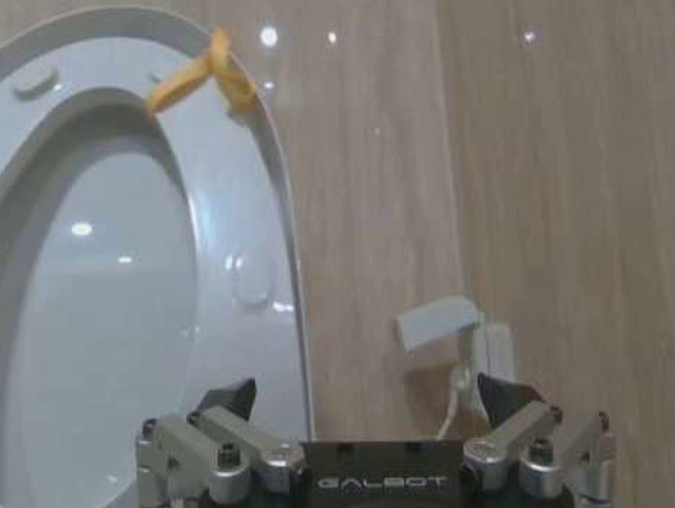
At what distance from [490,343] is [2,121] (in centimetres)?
60.7

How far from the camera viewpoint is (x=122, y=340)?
1.469 ft

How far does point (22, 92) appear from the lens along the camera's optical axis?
0.463 m

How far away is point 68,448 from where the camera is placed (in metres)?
0.420

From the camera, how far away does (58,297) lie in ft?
1.482

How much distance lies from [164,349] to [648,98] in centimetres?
46.9

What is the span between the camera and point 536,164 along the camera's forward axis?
55.5cm

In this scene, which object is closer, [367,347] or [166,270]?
[166,270]

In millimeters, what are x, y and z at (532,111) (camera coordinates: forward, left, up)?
(561, -241, 132)

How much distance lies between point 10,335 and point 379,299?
1.591 feet

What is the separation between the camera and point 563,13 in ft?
1.614

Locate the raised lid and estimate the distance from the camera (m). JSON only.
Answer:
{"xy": [76, 302], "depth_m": 0.453}

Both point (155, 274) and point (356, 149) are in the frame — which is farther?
point (356, 149)

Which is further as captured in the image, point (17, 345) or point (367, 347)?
point (367, 347)

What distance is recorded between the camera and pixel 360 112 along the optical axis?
2.493 ft

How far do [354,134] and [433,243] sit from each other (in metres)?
0.188

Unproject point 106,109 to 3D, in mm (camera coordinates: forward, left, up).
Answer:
(489, 242, 114)

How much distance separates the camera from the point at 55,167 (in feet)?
1.570
